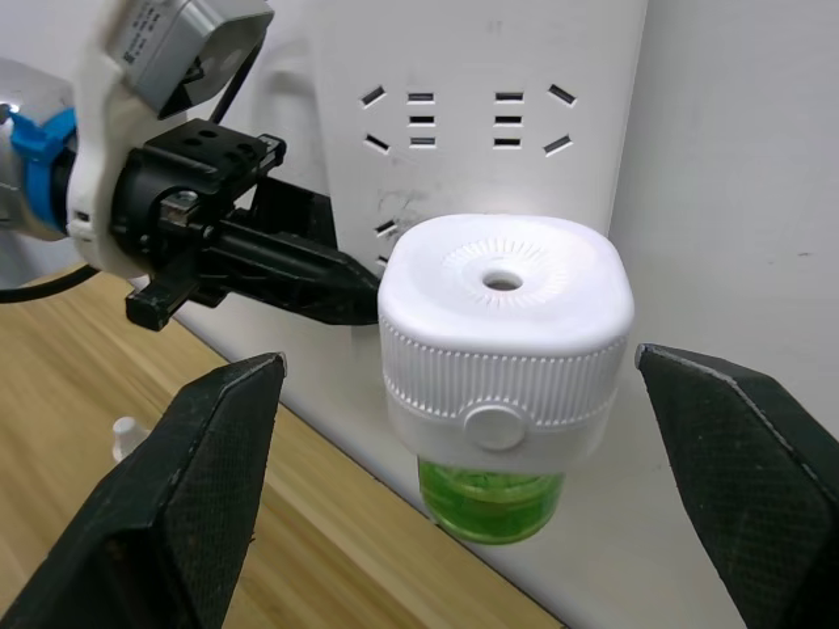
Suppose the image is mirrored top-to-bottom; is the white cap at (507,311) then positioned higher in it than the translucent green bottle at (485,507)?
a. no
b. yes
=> a. no
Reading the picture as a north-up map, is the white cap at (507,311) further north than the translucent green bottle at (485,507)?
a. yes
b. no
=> a. yes
